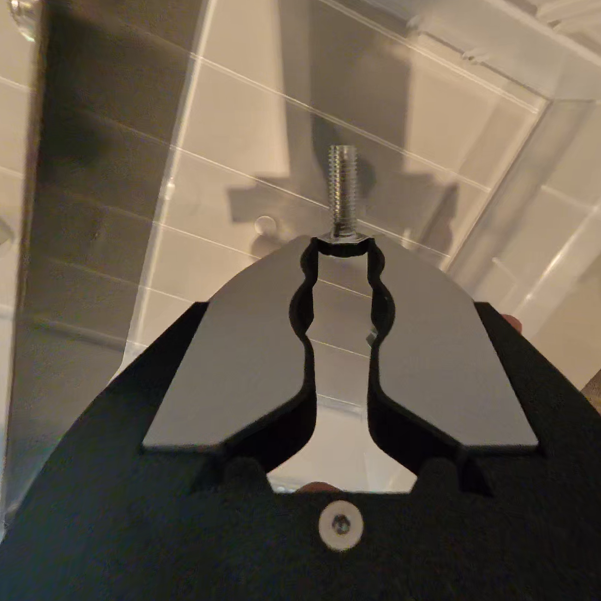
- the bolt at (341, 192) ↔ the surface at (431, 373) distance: 74 mm
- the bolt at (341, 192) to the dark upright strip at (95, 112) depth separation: 28 mm
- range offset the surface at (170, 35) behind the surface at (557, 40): 31 mm
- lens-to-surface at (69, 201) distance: 103 mm
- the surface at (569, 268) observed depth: 112 mm
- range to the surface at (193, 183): 161 mm
